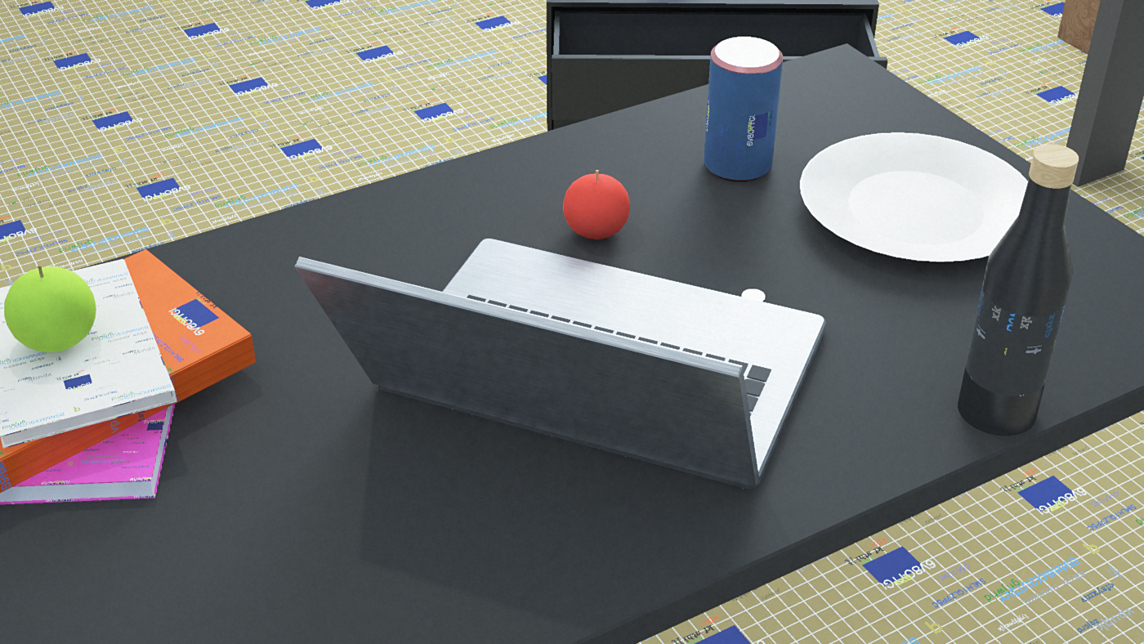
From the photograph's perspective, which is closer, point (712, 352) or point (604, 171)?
point (712, 352)

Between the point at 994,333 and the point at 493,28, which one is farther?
the point at 493,28

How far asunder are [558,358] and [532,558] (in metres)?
0.149

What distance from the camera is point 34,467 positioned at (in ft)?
3.585

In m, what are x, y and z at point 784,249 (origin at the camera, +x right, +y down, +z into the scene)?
(0.189, -0.064, 1.356)

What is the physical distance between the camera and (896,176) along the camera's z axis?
4.738 ft

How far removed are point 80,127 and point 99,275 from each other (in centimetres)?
226.2

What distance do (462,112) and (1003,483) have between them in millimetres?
1512

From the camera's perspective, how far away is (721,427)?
1023mm

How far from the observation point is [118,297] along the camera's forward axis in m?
1.199

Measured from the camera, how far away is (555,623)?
1012mm

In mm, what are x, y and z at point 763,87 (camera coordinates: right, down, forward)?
(174, -213, 1380)

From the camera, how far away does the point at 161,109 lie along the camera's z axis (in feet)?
11.160

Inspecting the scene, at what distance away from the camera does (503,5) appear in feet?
12.526

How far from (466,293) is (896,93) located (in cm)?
56.1

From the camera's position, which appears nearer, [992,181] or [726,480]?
[726,480]

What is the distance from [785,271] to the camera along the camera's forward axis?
132.9 cm
